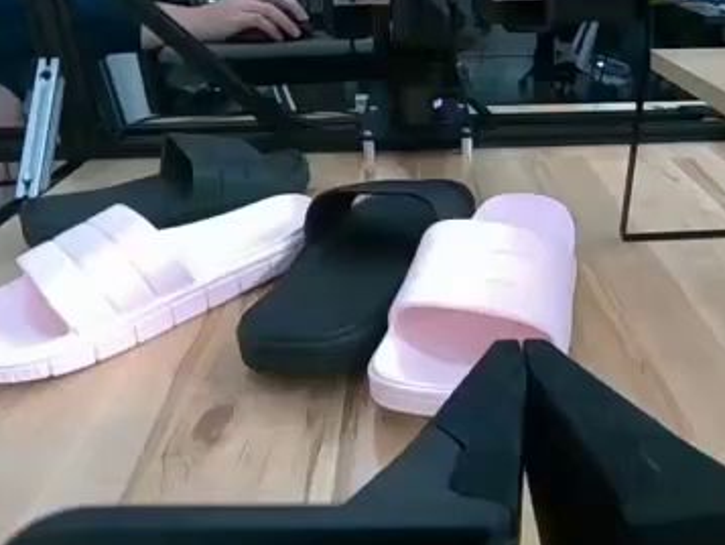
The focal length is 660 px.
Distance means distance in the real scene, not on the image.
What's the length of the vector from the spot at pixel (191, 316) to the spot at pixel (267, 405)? 111 millimetres
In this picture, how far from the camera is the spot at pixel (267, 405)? 364 millimetres
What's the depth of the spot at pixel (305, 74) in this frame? 1011 millimetres
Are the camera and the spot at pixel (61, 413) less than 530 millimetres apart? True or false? true
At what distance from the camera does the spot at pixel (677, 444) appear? 66 millimetres
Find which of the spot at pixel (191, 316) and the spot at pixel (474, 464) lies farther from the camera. the spot at pixel (191, 316)
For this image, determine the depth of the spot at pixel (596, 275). 455 millimetres
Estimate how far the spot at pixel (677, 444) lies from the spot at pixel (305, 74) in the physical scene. 1004 millimetres
